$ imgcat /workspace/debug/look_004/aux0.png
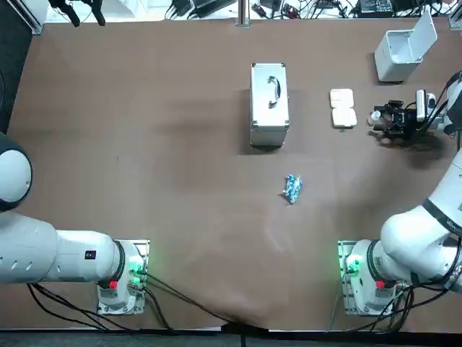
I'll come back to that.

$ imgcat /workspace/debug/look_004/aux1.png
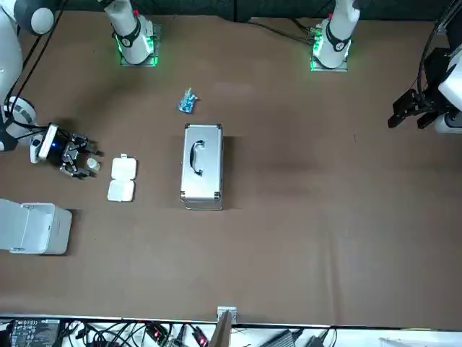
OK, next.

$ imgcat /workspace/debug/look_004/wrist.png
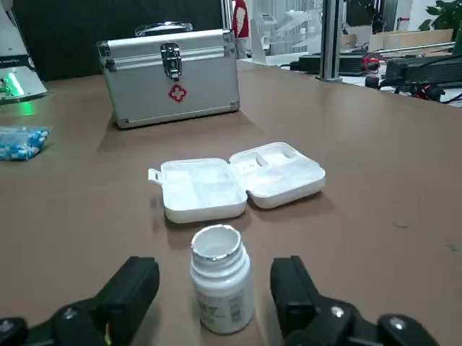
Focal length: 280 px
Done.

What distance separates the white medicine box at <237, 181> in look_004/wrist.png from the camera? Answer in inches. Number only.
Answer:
11.2
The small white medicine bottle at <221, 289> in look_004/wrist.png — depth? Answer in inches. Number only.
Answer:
5.4
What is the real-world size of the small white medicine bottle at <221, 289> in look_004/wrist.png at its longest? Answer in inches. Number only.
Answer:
2.4
